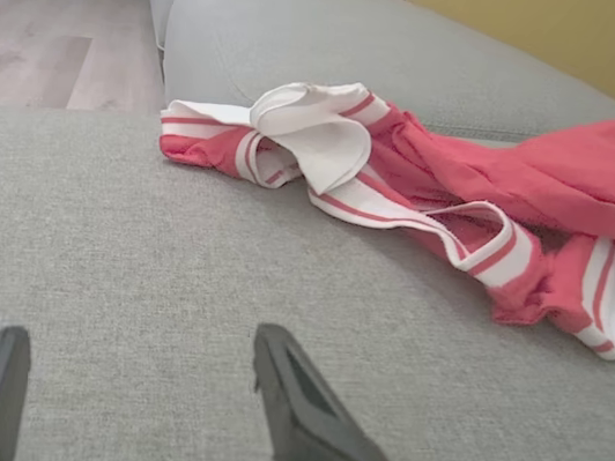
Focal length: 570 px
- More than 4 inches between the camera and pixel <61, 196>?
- Yes.
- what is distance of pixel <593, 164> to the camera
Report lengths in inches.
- About 11.6 inches.
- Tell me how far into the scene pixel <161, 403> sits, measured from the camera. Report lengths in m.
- About 0.172 metres.
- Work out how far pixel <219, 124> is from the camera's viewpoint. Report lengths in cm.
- About 31.1 centimetres.
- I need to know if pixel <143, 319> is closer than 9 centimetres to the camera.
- No.
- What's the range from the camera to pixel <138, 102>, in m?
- About 1.612 metres.
